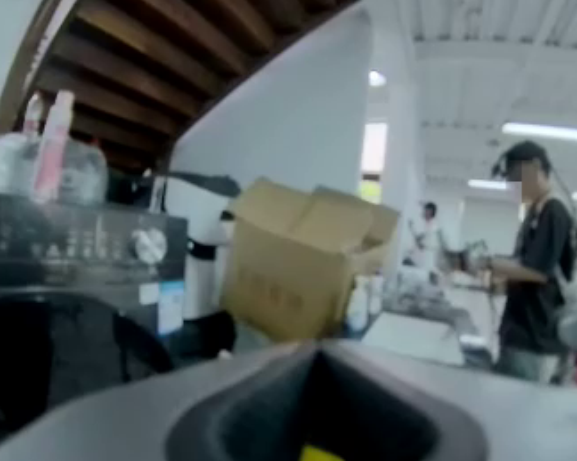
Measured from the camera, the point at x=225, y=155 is 80.5 inches away.
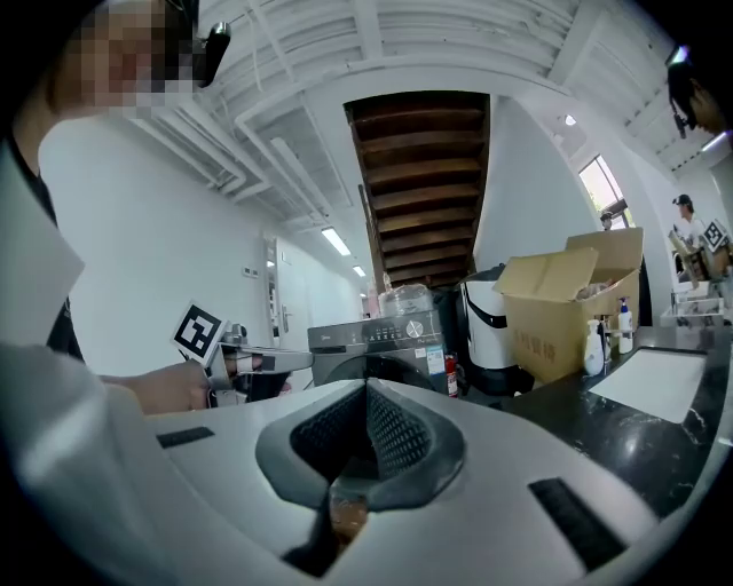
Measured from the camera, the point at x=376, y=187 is 60.3 inches away.
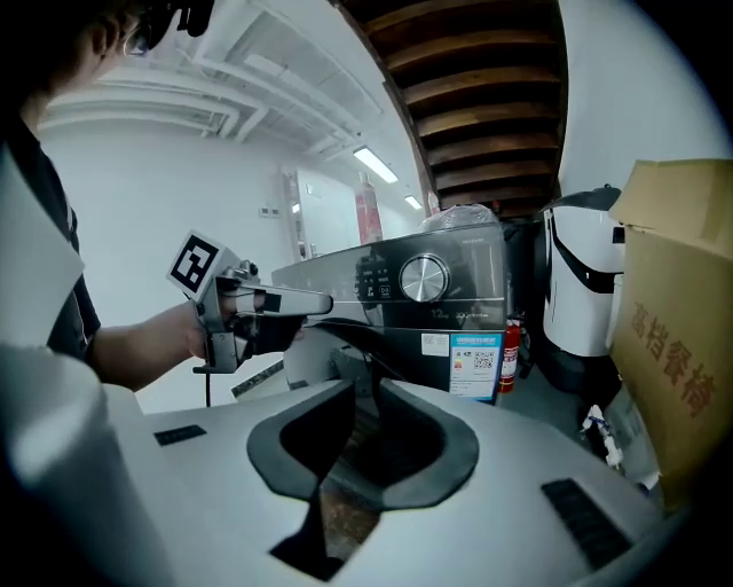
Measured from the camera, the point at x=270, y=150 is 52.8 inches away.
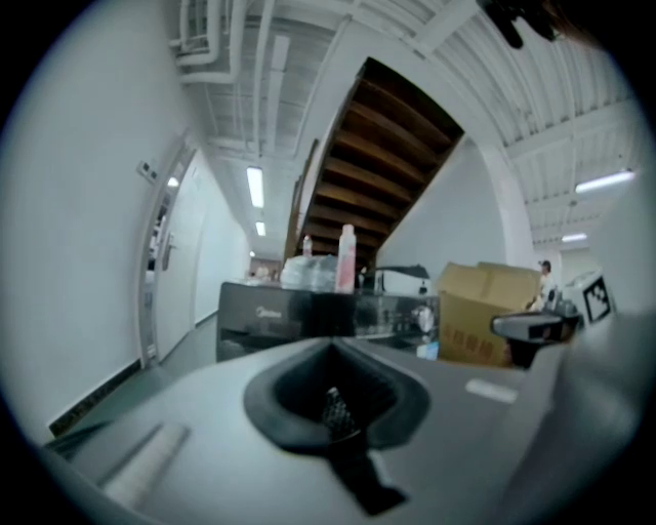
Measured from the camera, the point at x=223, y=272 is 106.1 inches away.
